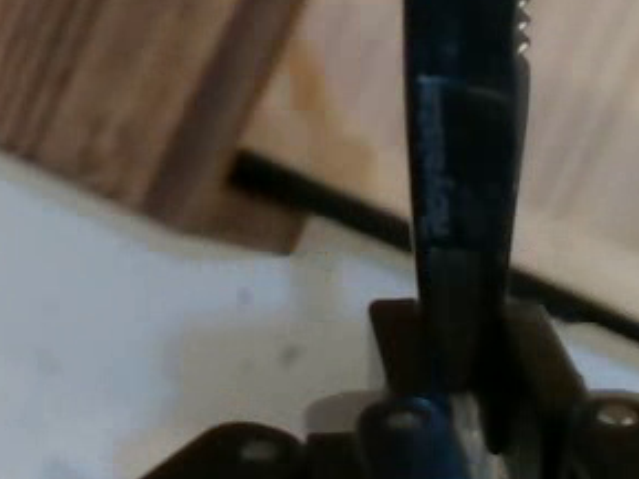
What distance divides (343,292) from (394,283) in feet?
0.062

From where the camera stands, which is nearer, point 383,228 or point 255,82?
point 255,82

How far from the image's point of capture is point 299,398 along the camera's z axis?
1.607ft

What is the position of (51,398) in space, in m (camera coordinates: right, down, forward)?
(-0.102, 0.061, 0.508)

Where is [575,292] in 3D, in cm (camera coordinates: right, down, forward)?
(8.6, 1.7, 46.1)

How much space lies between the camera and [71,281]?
0.509 meters

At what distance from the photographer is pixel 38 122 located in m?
0.375

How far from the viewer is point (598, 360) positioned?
46.4cm

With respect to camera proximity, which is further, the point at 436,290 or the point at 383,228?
the point at 383,228

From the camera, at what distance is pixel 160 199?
0.375 m

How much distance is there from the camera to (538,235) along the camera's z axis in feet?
1.522

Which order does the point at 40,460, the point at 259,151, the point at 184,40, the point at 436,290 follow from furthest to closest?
the point at 40,460 > the point at 259,151 > the point at 184,40 > the point at 436,290

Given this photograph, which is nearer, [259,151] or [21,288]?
[259,151]

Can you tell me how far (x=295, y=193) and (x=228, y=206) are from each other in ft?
0.148

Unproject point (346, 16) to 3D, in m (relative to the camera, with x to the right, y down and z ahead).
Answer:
(0.010, -0.080, 0.473)

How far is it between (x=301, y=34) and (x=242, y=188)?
0.256 feet

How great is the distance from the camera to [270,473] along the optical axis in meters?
0.133

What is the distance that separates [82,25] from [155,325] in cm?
15.9

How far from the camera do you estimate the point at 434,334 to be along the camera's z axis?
176 mm

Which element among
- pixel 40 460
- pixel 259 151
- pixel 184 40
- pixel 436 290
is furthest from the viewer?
pixel 40 460

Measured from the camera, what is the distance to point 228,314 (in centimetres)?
49.7

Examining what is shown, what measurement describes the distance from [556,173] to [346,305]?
3.49 inches

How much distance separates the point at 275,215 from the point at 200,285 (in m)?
0.053
